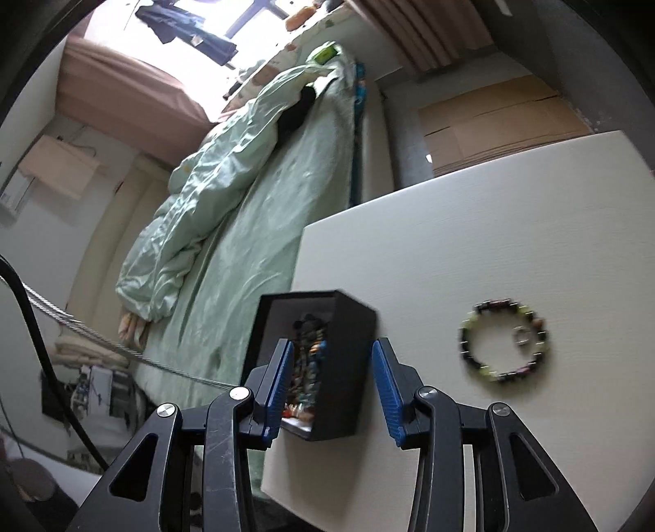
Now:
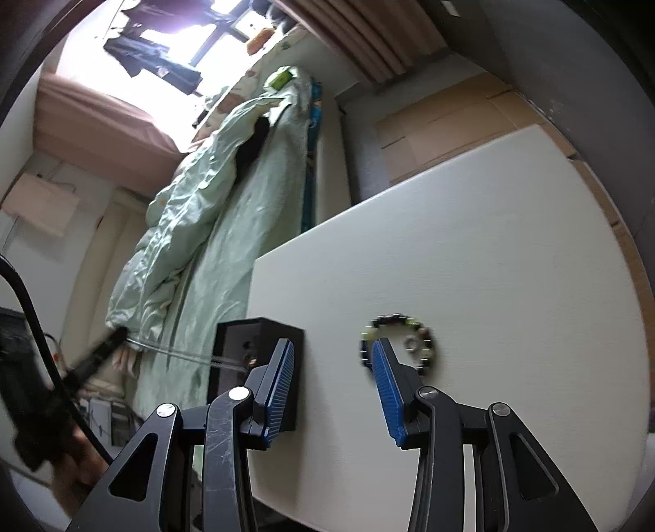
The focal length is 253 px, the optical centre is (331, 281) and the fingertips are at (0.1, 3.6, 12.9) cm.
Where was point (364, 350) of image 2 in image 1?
[464, 341]
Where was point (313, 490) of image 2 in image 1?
[372, 506]
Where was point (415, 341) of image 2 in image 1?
[527, 333]
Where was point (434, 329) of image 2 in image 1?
[548, 320]
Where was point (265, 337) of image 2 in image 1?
[339, 314]
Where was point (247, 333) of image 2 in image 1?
[297, 309]
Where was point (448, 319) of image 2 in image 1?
[561, 310]
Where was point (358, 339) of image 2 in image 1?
[457, 327]
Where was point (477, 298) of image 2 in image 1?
[588, 291]
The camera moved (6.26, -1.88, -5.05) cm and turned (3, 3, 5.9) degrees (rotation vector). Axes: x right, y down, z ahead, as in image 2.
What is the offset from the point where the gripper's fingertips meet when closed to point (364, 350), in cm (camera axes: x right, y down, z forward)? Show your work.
Same point in image 1: (464, 341)
Lens distortion: too large to triangulate
Estimated depth ≈ 21.4 cm
Right of the camera ≈ 2.9 cm
Down from the camera ≈ 6.0 cm
From the fingertips = (right, down, depth) - fingertips = (2.9, 6.0, 21.4) - (0.1, 3.6, 12.9) = (2.8, 2.4, 8.5) cm
Between the fingers? no
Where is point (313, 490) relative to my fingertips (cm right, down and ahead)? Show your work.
Same point in image 1: (372, 506)
Lens distortion: too large to triangulate
Estimated depth ≈ 18.5 cm
Right of the camera ≈ -1.7 cm
Down from the camera ≈ 20.6 cm
From the fingertips = (right, down, depth) - fingertips = (-1.7, 20.6, 18.5) - (0.1, 3.6, 12.9) = (-1.8, 17.0, 5.6) cm
Between the fingers? no
